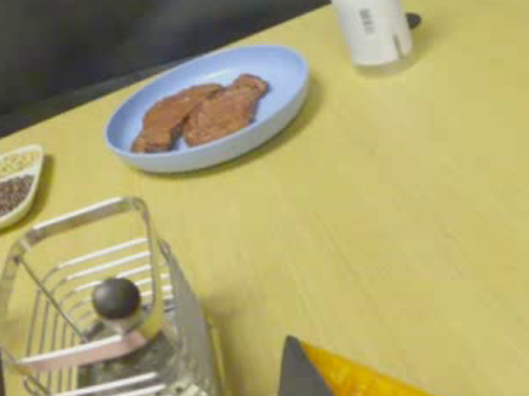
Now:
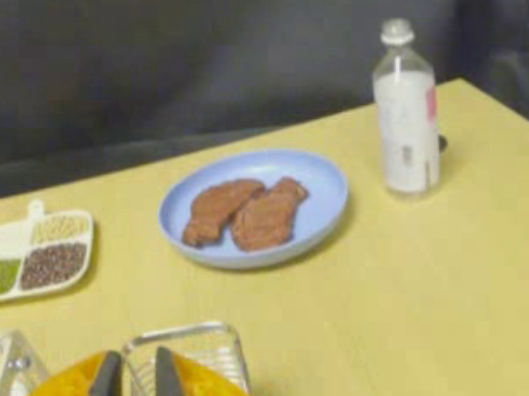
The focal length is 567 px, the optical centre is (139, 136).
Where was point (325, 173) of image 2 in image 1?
[284, 61]
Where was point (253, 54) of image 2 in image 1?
out of view
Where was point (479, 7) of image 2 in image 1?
out of view
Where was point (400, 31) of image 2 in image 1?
out of view
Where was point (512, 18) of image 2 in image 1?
out of view
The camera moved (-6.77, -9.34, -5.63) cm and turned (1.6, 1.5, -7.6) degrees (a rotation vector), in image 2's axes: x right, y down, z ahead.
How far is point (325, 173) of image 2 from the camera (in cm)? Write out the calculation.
In image 1: (284, 61)
Lens distortion: too large to triangulate
Depth ≈ 60.1 cm
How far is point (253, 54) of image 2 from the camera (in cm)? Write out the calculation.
In image 1: out of view, so can't triangulate
Depth ≈ 85.1 cm
